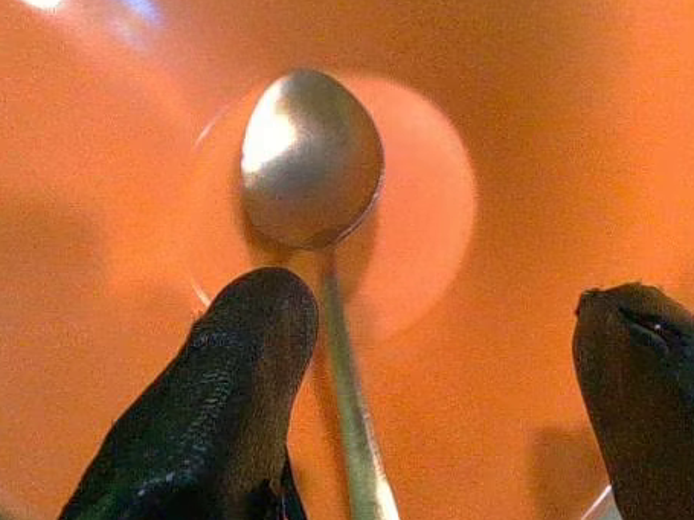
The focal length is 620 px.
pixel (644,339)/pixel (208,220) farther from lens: pixel (208,220)
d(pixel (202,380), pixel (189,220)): 11.6 cm
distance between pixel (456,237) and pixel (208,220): 7.1 cm
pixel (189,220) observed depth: 18.0 cm
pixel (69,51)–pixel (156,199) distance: 4.5 cm
